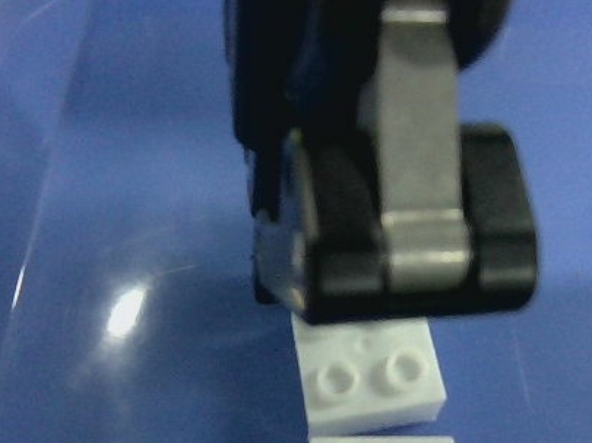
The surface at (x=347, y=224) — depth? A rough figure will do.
7 centimeters

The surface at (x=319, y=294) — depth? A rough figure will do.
7 centimeters

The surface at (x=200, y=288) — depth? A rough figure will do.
19 centimeters

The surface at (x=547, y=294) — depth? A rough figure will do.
18 centimeters

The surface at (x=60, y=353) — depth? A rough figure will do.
18 centimeters

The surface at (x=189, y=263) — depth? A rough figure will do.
19 centimeters

